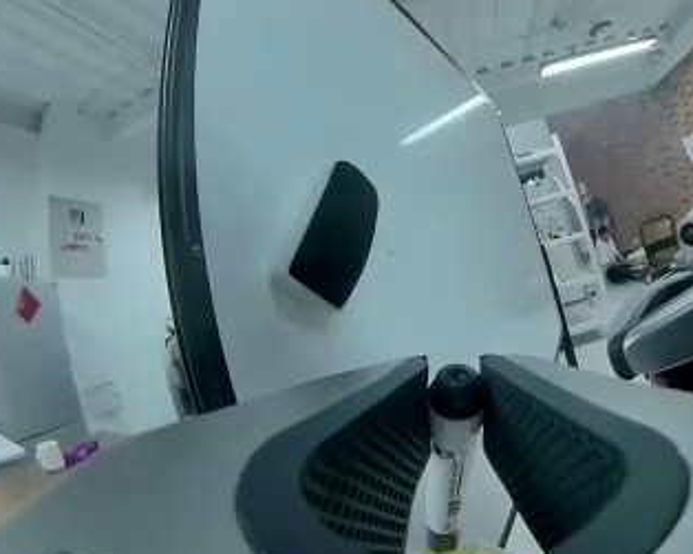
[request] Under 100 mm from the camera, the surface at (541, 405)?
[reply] Yes
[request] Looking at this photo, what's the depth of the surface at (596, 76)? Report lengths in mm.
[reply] 2614 mm
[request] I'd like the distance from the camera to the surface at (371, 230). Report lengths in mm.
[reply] 269 mm
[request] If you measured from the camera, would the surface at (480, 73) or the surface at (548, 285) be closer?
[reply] The surface at (548, 285)
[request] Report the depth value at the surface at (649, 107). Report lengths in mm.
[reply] 2717 mm
